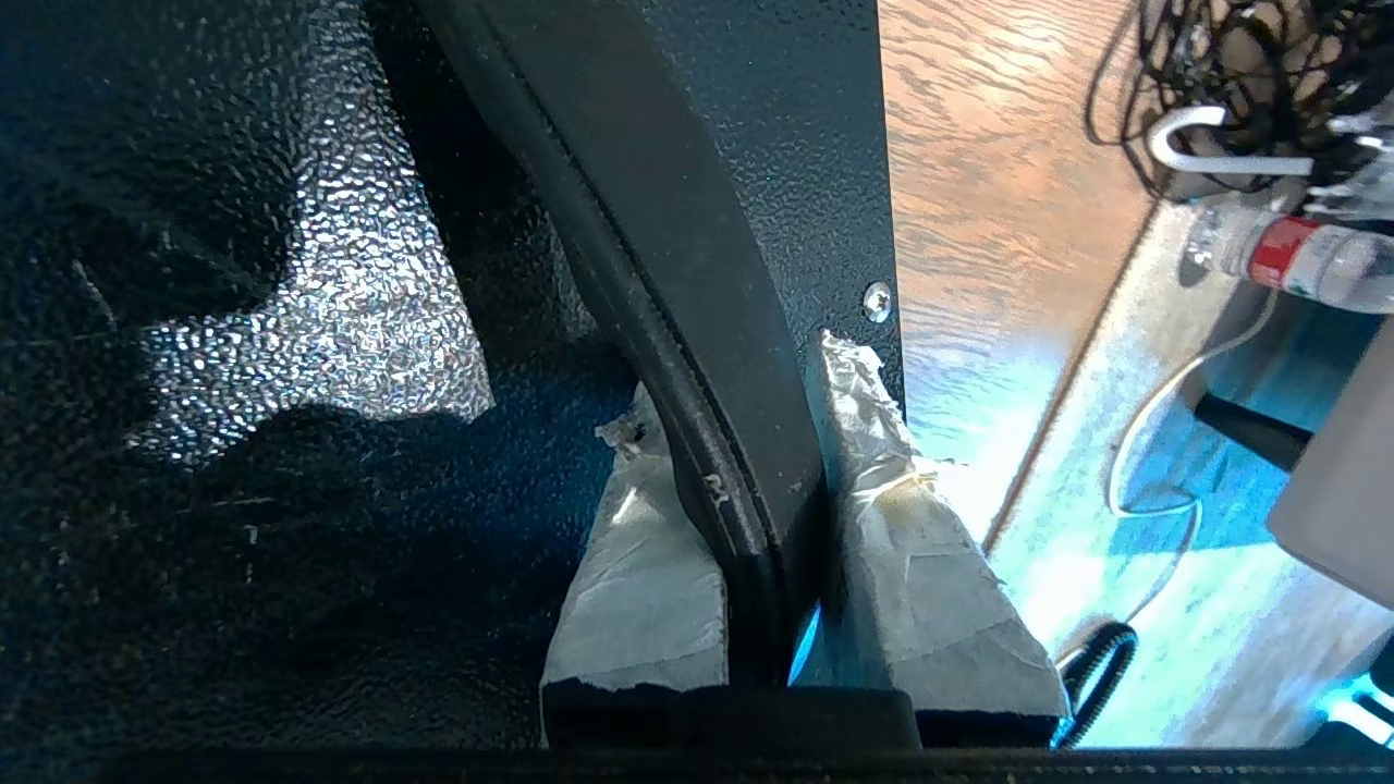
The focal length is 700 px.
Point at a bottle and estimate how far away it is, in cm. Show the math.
Pixel: (1313, 259)
Opposite edges: (1287, 291), (1302, 218)
Apparent span = √((1302 - 1287)² + (291 - 218)²) = 75 px
Real span ≈ 7.1 cm
Distance from the camera = focal length · real span / apparent span = 700 · 7.1 / 75 = 66.3 cm
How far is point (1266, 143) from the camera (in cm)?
64.2
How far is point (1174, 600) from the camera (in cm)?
107.4
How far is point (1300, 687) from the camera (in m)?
1.637
